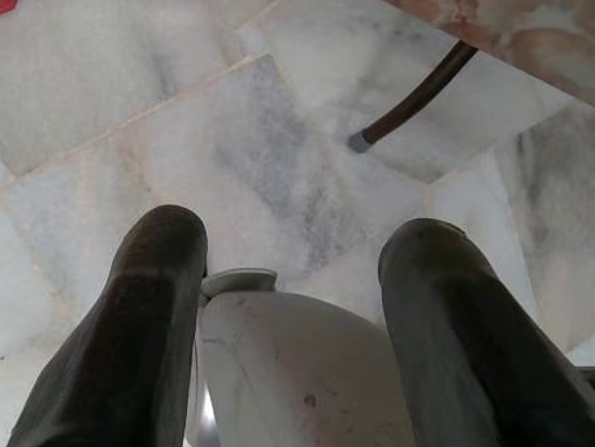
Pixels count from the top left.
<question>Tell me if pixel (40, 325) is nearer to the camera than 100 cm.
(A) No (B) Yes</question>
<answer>B</answer>
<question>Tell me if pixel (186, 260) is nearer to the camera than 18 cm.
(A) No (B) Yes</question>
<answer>B</answer>
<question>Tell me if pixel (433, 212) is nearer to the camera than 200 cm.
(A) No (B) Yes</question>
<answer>B</answer>
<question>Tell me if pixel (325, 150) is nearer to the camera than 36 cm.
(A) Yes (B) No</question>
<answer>B</answer>
